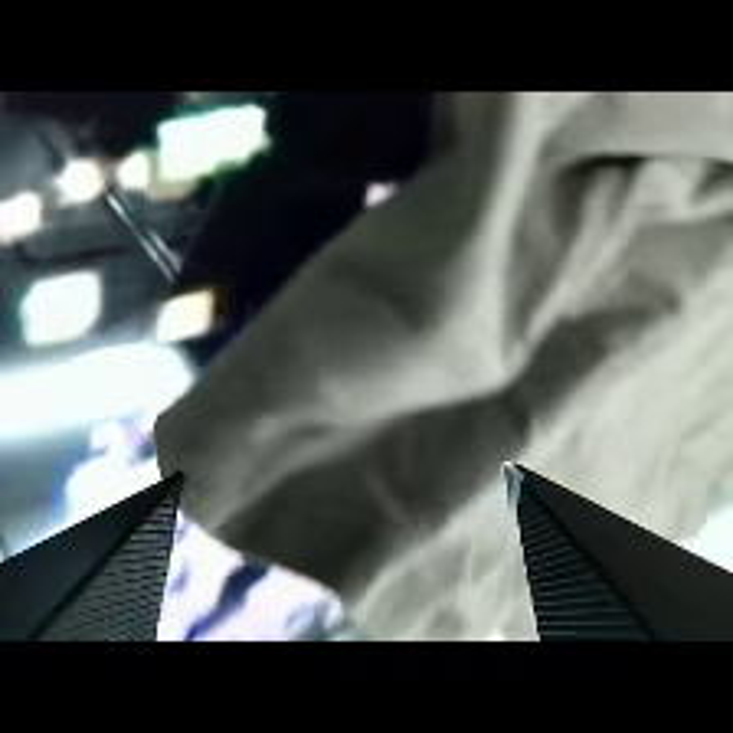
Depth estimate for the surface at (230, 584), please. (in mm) 283
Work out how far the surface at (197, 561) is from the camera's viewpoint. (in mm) 262
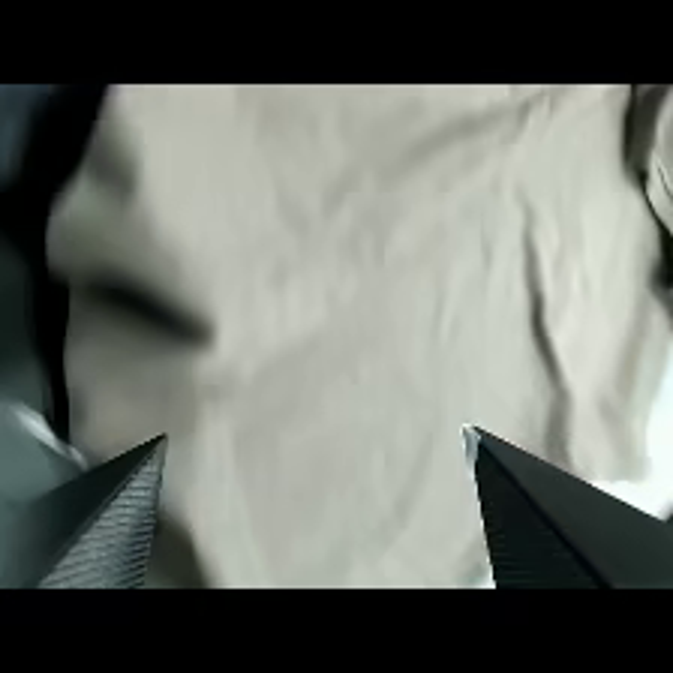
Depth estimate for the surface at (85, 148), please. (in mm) 234
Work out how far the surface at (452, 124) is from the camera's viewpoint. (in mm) 362
